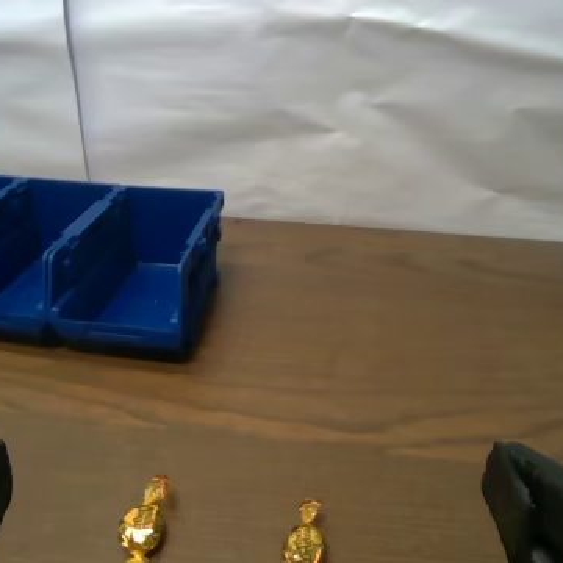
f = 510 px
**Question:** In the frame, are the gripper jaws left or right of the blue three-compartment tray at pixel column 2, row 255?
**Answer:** right

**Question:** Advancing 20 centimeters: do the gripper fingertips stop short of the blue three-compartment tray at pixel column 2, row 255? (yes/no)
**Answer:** yes

